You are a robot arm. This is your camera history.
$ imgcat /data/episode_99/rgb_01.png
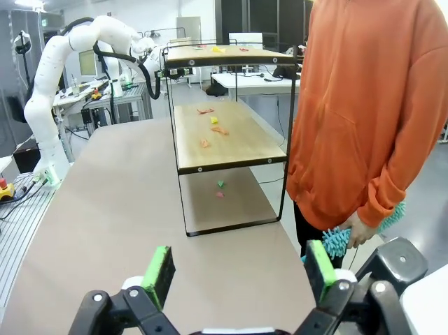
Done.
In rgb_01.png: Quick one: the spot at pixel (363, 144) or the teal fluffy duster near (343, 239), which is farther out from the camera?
The teal fluffy duster near (343, 239) is deeper.
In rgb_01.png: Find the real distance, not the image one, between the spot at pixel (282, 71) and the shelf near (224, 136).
The distance is about 73.4in.
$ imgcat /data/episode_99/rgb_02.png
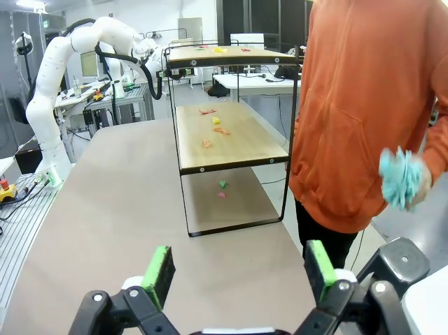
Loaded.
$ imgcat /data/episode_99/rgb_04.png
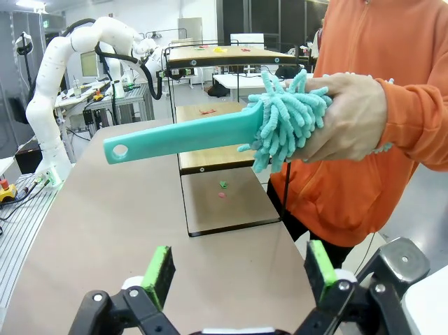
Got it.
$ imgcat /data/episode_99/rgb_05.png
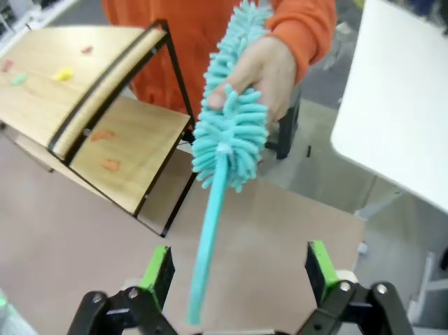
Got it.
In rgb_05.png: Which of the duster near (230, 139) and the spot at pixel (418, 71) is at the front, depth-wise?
The duster near (230, 139) is closer to the camera.
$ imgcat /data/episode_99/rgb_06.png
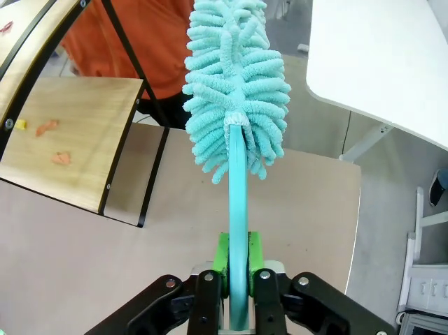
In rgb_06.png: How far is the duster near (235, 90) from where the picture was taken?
It's about 5.2in away.
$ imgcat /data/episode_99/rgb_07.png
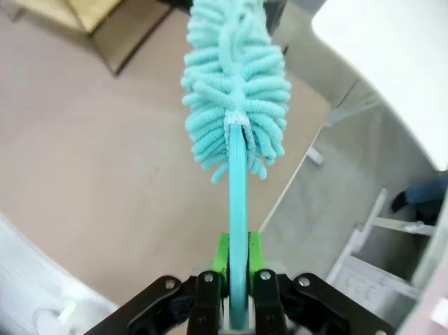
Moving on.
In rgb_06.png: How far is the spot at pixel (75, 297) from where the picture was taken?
Roughly 15.8in.
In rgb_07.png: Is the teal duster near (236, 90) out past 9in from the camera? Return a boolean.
False
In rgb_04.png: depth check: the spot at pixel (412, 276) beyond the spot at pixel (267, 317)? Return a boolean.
True
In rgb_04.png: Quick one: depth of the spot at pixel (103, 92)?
Roughly 93.7in from the viewpoint.
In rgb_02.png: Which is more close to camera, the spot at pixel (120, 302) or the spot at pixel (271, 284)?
It's the spot at pixel (120, 302).
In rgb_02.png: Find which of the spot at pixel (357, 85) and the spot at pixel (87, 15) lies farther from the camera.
Looks like the spot at pixel (87, 15).
